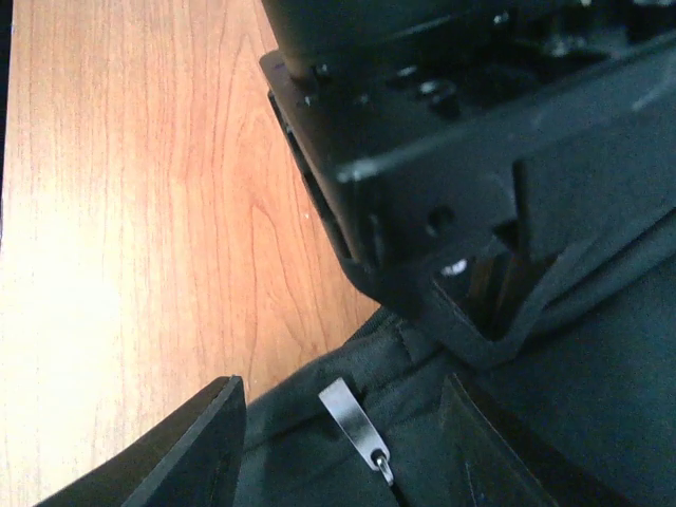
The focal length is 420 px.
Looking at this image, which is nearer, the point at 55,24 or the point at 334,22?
the point at 334,22

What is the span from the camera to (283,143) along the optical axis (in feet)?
0.80

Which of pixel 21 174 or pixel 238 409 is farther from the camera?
pixel 21 174

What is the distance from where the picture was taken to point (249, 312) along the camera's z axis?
22.0 centimetres

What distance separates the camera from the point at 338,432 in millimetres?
153

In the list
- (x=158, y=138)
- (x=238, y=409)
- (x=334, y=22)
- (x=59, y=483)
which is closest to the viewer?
(x=334, y=22)

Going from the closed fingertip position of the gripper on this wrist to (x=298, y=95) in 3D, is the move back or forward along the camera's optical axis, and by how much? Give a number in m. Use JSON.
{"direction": "back", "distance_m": 0.020}

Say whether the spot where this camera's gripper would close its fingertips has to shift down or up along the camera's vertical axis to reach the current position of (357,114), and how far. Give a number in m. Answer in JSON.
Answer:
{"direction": "up", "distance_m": 0.053}

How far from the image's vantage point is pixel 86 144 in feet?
0.72

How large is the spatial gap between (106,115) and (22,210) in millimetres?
66

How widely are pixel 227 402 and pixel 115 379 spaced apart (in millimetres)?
151

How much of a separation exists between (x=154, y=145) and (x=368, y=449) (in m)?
0.19

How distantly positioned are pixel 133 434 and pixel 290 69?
0.19 meters

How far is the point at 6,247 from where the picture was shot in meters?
0.20

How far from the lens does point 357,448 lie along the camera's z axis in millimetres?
150

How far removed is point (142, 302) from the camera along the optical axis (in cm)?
21.0

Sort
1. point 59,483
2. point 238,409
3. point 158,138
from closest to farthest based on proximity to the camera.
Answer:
point 238,409 → point 59,483 → point 158,138

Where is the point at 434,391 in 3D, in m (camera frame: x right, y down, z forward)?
(0.036, 0.052, 0.154)

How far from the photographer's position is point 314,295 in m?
0.23

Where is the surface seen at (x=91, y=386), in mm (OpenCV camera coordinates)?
(-119, 64, 197)

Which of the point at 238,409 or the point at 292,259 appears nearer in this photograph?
the point at 238,409

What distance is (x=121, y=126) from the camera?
0.23 metres

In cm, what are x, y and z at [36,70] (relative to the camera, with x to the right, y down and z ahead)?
(-16.4, -9.9, 22.3)

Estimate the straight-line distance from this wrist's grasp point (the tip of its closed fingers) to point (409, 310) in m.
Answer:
0.03

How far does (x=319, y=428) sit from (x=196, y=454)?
9.5cm

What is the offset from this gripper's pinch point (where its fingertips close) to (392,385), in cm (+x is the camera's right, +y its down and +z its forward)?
(1.9, 1.5, 5.8)

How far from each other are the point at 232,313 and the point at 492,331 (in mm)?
137
